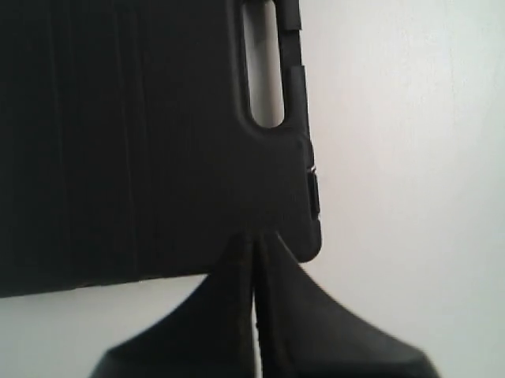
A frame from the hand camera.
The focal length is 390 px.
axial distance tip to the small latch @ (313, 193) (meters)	0.114
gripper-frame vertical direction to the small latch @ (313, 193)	down
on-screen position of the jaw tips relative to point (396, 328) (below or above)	above
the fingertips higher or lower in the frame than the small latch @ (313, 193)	lower
